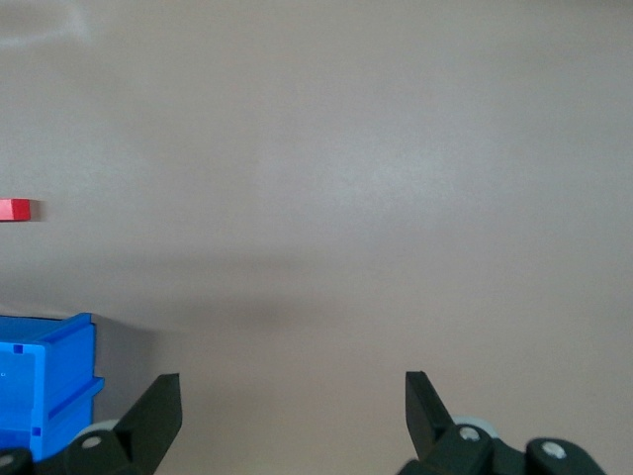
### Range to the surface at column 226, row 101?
635 millimeters.

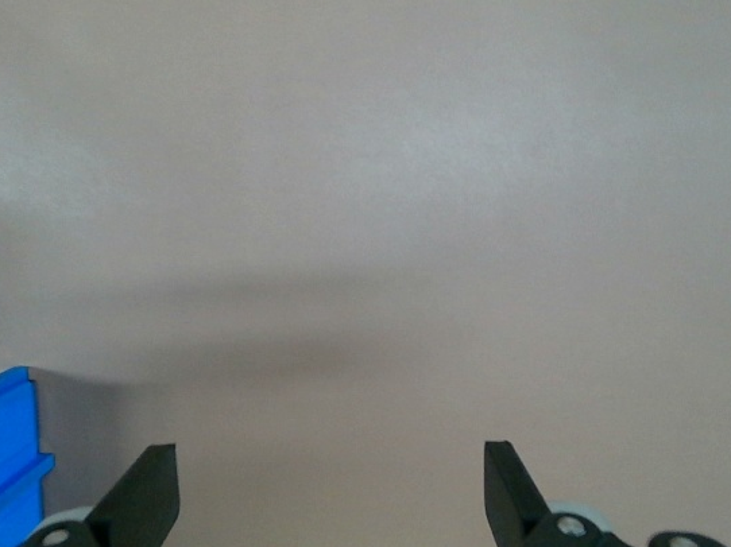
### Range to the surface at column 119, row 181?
627 millimeters.

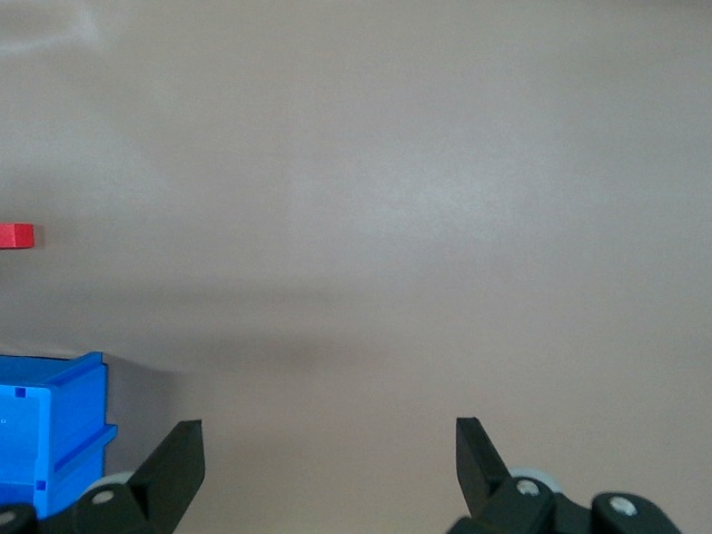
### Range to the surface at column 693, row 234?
636 millimeters.

